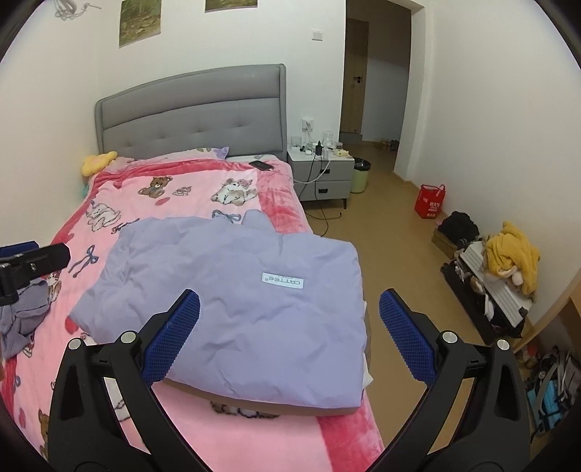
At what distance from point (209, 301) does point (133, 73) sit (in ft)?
6.393

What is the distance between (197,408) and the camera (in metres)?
0.317

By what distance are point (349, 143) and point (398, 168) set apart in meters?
1.184

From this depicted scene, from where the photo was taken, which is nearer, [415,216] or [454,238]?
[454,238]

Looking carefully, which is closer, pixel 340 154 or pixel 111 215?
pixel 111 215

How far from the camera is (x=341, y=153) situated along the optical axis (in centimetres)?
156.3

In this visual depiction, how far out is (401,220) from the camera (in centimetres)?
175.5

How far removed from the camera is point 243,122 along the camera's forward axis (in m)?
1.420

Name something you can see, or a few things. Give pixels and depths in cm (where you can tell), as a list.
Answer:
- yellow plush (512, 254)
- red bag (430, 202): 168.7 cm

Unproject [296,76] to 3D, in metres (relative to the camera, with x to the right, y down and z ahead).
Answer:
(0.054, -1.200, 1.431)

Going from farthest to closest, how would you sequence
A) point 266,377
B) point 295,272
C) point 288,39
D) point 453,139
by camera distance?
point 453,139 > point 288,39 > point 295,272 > point 266,377

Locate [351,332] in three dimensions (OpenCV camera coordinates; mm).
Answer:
(80, 130, 258)

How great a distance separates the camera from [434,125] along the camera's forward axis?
1741mm

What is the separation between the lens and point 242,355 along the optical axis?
0.233m

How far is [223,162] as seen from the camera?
1270 millimetres

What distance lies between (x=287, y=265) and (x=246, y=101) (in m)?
1.442

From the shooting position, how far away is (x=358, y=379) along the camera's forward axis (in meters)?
0.221

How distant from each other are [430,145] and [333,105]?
1.139 m
